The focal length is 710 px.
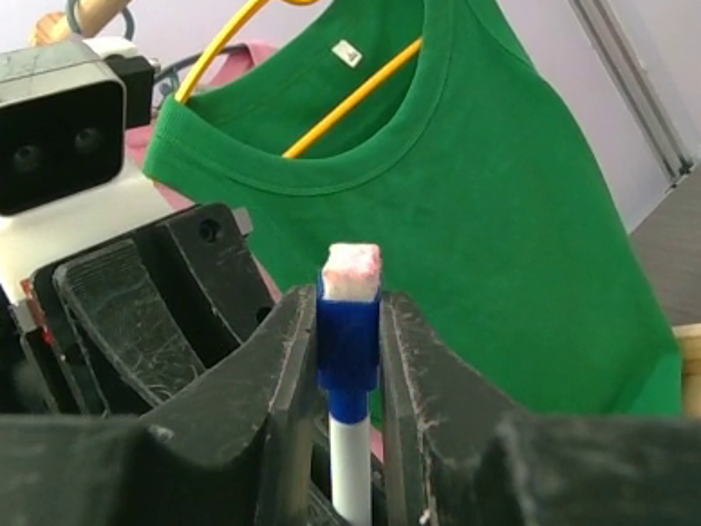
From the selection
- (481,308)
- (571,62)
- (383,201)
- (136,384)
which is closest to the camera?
(136,384)

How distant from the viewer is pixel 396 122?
465 mm

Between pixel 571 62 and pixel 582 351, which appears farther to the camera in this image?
pixel 571 62

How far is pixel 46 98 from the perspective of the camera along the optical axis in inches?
7.43

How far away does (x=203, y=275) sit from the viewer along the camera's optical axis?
0.692ft

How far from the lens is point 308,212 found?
44.7 centimetres

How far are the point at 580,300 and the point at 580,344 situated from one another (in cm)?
3.5

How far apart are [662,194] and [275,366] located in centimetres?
100.4

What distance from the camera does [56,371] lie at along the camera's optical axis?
21.1 centimetres

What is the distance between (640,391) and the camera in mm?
601

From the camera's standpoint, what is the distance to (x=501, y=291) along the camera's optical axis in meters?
0.517

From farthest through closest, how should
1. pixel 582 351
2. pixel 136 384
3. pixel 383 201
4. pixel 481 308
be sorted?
pixel 582 351
pixel 481 308
pixel 383 201
pixel 136 384

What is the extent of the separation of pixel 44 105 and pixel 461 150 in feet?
1.115

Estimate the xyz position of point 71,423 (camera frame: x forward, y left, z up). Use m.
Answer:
(0.035, 0.013, -0.008)

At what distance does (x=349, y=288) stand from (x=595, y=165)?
0.459 meters

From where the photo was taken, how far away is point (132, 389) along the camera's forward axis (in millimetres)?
201

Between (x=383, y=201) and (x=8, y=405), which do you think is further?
(x=383, y=201)

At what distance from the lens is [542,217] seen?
20.57 inches

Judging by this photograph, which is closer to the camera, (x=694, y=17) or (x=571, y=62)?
(x=694, y=17)

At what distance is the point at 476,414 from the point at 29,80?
162 millimetres

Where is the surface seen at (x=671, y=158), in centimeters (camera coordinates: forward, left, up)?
(95.9, -44.1, 14.4)

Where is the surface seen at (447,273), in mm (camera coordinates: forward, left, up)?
(496, -67, -7)
